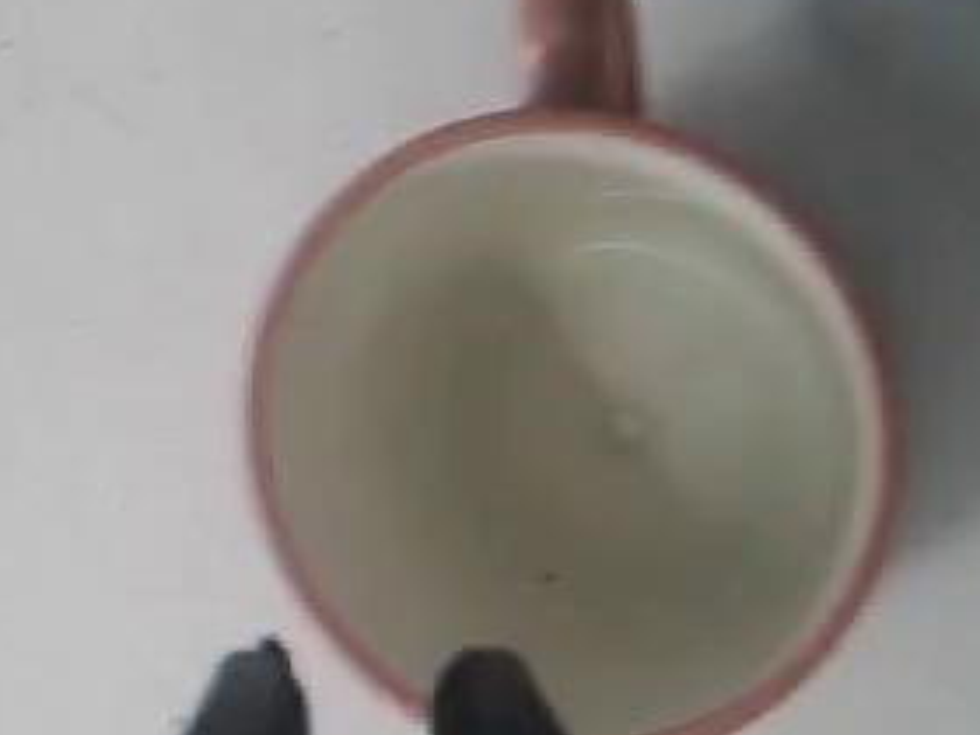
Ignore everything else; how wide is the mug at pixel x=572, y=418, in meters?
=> 0.078m
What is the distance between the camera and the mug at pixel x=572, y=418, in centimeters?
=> 26.3cm
